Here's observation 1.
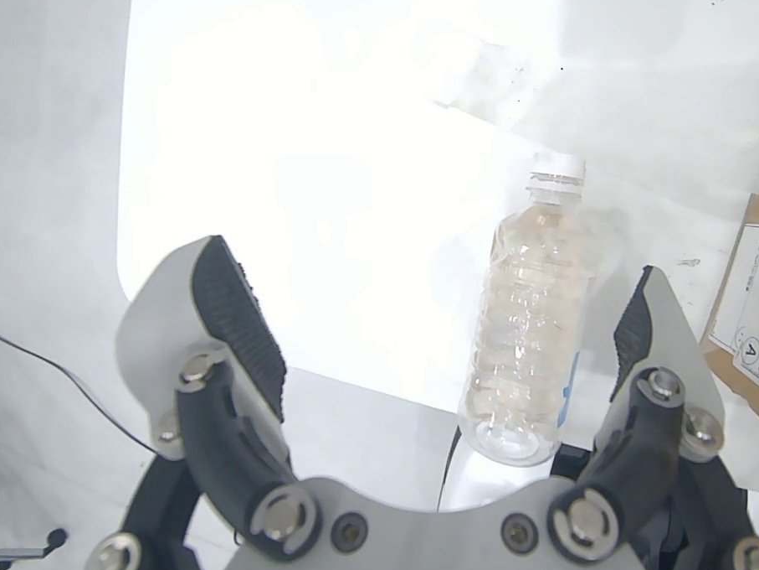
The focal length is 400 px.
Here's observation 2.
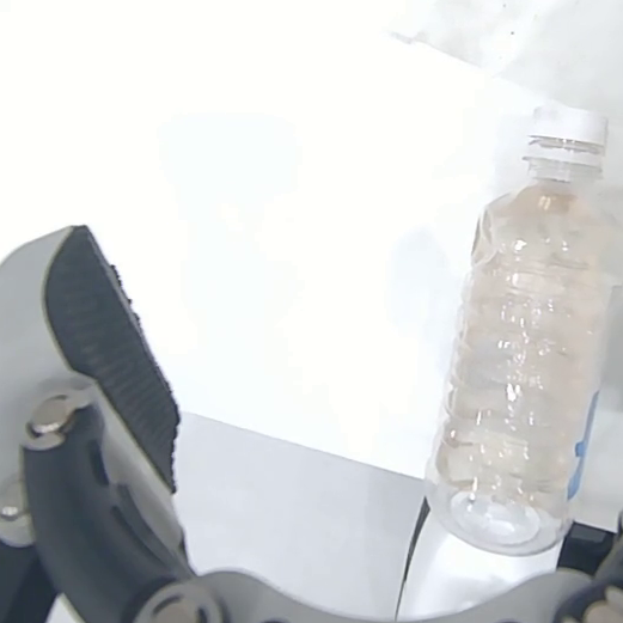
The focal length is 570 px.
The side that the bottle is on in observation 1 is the right.
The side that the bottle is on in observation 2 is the right.
